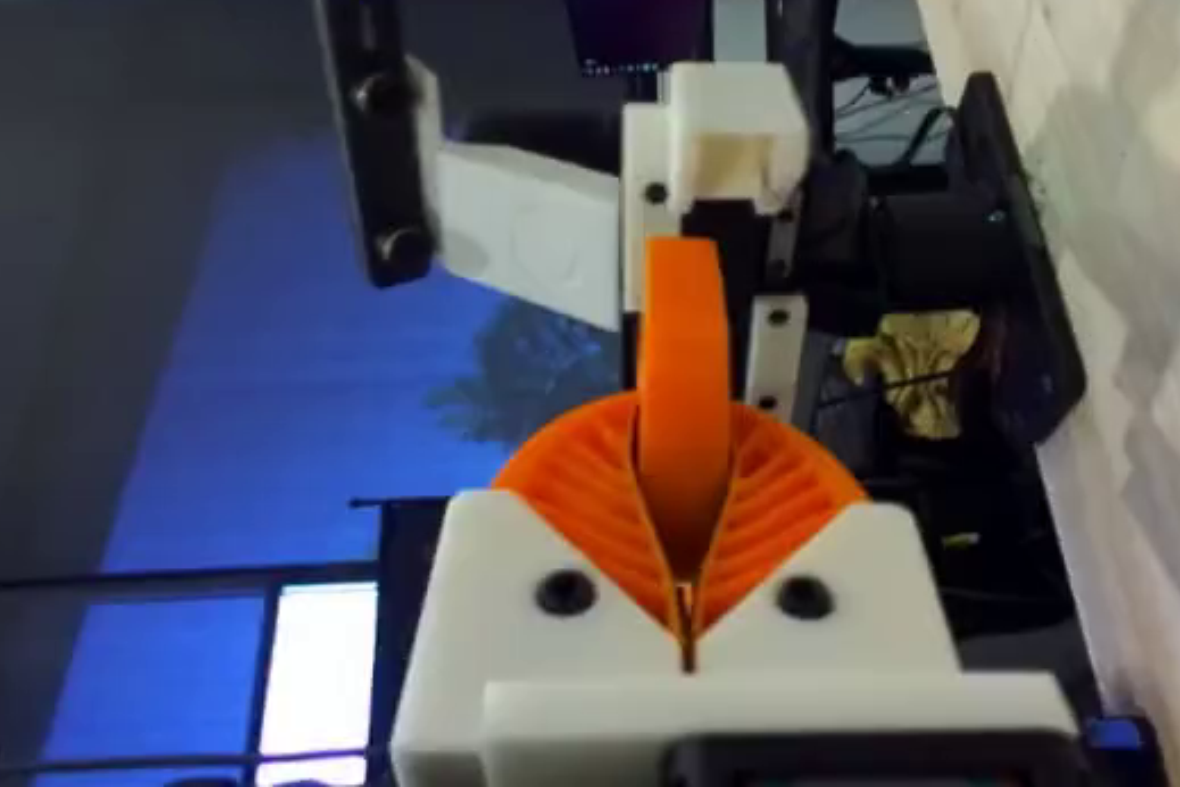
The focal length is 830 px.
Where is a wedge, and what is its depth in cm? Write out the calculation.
Pixel: (685, 353)
Opposite edges: (637, 410), (733, 410)
Span in the image = 733 - 637 = 96 px
True span: about 2.0 cm
Depth = focal length * true span / span in the image = 830 * 2.0 / 96 = 17.3 cm
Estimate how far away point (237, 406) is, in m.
2.488
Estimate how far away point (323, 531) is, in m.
2.353
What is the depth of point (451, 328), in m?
2.590
